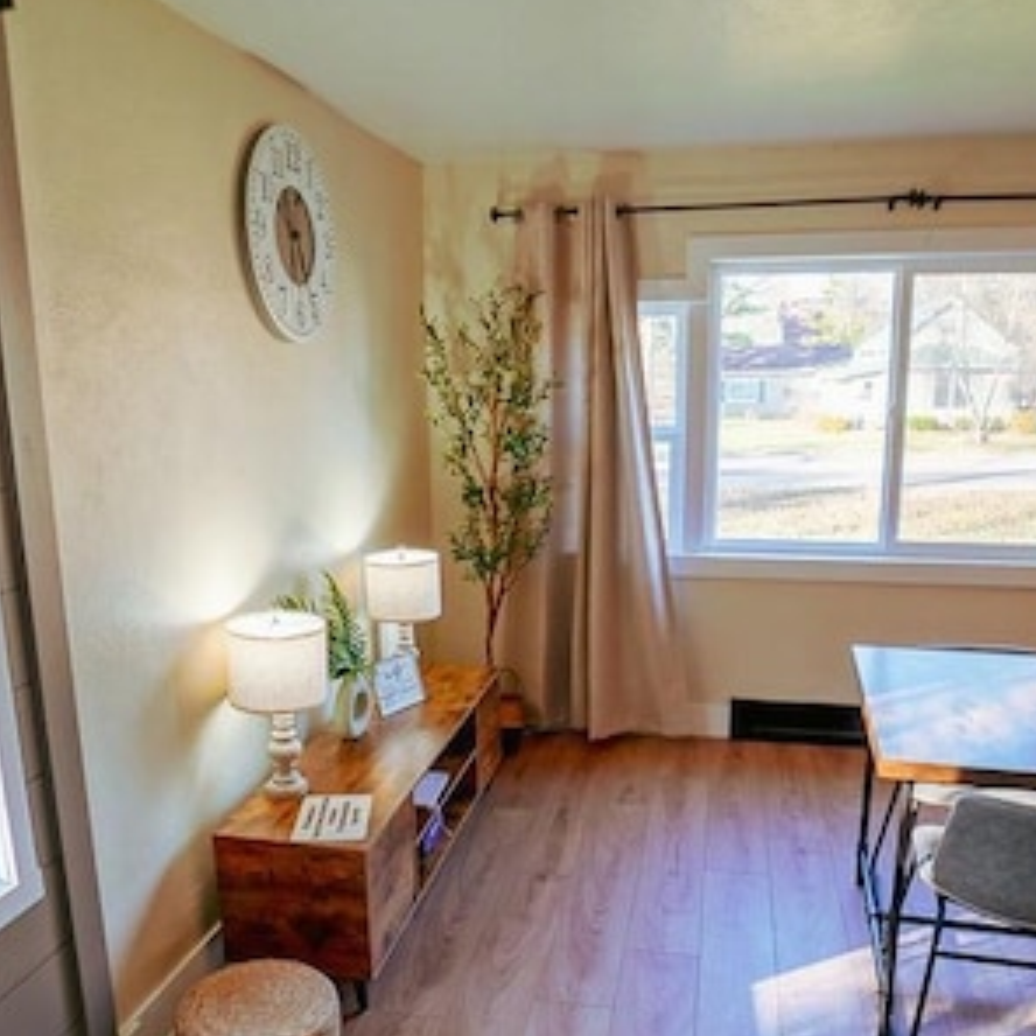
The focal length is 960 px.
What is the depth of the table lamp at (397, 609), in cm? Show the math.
Endpoints: (402, 546), (402, 652)
Actual size: about 34.6 cm
Size in pixels = 652 - 546 = 106 px
Depth = focal length * actual size / size in pixels = 960 * 34.6 / 106 = 313.4 cm
